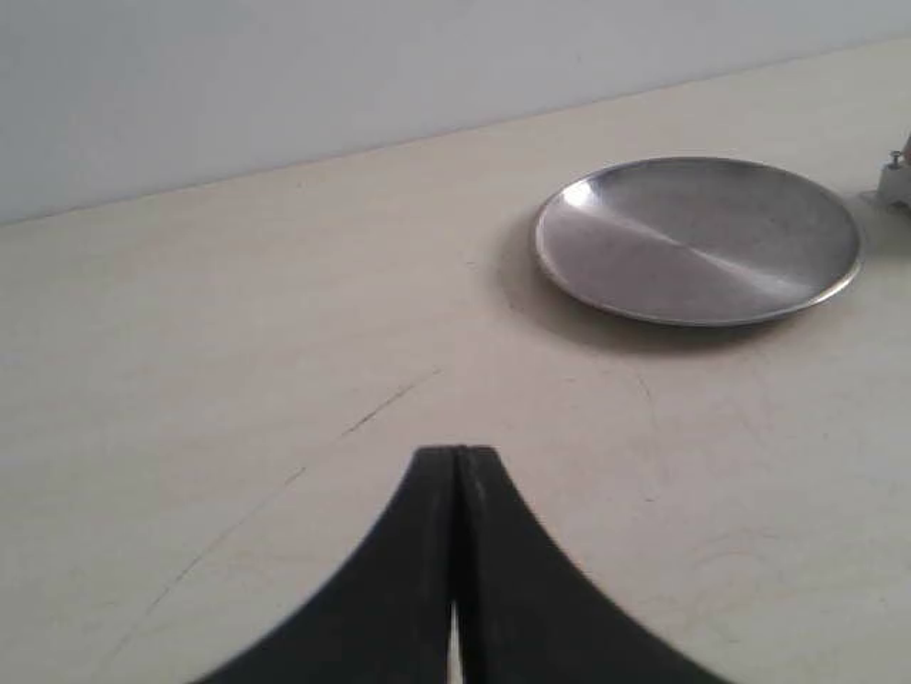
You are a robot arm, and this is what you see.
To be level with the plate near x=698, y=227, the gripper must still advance 37 cm.
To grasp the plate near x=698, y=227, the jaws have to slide right.
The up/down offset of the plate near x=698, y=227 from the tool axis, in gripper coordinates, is 4 cm down.
